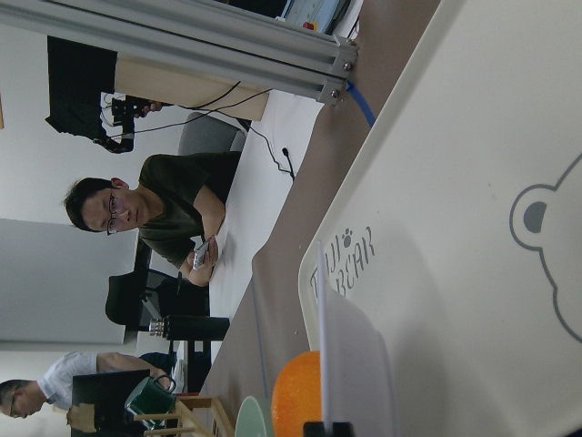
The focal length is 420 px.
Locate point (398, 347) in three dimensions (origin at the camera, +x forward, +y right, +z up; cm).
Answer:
(32.5, 8.3, -10.1)

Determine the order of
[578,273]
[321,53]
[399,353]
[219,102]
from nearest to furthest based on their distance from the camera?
[578,273] → [399,353] → [321,53] → [219,102]

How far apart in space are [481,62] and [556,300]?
0.161 m

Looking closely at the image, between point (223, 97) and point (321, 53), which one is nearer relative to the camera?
point (321, 53)

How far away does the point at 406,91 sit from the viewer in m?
0.348

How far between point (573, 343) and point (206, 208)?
1.320 meters

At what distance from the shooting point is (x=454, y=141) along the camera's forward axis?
0.968 ft

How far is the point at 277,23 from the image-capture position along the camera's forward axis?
16.53 inches

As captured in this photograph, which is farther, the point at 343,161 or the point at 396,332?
the point at 343,161

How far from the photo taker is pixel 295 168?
86.6 centimetres

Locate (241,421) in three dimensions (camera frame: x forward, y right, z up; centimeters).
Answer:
(51.5, -6.1, -25.2)

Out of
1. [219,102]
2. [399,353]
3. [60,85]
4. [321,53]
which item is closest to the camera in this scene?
[399,353]

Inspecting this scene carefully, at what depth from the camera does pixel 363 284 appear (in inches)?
15.09

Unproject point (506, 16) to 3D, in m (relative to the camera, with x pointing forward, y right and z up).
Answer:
(0.263, 0.136, 0.126)

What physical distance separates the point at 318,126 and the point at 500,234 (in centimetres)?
30.8

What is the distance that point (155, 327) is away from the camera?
1.181 m

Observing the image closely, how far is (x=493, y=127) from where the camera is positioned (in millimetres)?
264

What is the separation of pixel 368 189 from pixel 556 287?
0.202 meters

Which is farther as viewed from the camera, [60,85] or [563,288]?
[60,85]

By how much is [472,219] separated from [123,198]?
4.237ft

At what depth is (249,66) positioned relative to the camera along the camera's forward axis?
16.94 inches

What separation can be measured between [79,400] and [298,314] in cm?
170.2

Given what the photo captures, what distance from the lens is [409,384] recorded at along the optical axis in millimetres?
308
